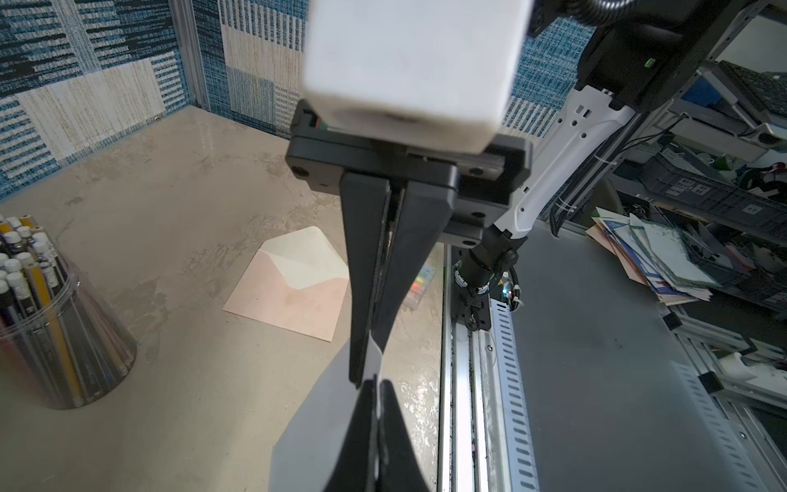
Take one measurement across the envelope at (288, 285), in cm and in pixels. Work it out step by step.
Physical span ~ 17.6 cm
Opposite edges: (277, 326), (306, 228)
Span in pixels = sqrt((306 - 277)**2 + (326 - 228)**2) = 102 px
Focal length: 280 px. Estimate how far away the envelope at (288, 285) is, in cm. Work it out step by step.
Distance from the camera = focal length * physical span / span in pixels = 280 * 17.6 / 102 = 48.3 cm
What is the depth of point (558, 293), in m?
0.59
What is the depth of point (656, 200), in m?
1.78
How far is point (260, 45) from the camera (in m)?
0.66
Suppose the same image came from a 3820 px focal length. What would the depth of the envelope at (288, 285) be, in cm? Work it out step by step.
Distance from the camera = focal length * physical span / span in pixels = 3820 * 17.6 / 102 = 659.1 cm
